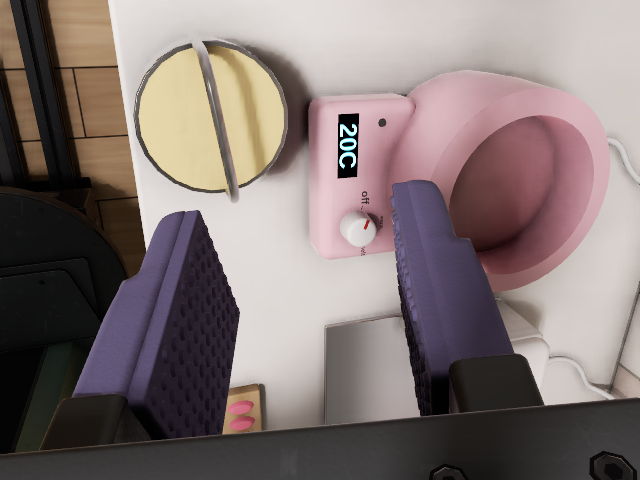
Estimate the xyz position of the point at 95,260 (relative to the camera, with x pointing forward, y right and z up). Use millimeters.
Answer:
(946, -414, -38)

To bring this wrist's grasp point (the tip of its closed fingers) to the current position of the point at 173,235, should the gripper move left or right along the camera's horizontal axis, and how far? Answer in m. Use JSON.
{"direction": "left", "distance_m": 0.029}

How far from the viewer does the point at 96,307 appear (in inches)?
38.34

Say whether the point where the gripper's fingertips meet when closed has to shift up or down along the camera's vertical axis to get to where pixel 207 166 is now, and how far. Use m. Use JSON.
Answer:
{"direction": "up", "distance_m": 0.049}

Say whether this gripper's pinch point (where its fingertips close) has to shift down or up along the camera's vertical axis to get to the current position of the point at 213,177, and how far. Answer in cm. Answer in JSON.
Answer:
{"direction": "up", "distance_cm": 4.3}

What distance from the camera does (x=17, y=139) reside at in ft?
3.432

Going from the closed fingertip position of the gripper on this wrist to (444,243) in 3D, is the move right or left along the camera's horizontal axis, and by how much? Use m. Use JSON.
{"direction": "right", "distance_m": 0.027}

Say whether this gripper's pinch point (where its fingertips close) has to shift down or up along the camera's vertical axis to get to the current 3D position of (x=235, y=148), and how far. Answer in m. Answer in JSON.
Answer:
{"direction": "up", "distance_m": 0.061}

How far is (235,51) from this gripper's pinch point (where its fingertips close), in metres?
0.205

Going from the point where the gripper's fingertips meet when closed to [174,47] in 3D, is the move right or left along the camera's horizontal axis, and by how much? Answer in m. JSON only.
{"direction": "left", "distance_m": 0.079}

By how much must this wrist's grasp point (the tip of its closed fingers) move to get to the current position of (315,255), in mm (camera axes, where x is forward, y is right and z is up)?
(297, -1, -9)

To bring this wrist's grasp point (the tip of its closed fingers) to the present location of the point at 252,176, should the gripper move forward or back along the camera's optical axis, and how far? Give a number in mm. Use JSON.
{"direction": "forward", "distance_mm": 197}

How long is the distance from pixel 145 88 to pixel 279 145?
0.085 meters

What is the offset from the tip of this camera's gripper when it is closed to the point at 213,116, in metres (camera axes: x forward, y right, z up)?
(0.136, -0.052, 0.068)

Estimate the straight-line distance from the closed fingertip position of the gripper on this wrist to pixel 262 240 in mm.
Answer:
281

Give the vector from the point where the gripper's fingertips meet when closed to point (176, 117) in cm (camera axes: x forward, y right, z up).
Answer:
(17.0, -8.1, 7.6)

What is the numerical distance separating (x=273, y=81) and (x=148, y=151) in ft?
0.281

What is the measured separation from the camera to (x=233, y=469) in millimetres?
63

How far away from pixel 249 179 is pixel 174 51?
0.284 feet

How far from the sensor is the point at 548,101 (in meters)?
0.321
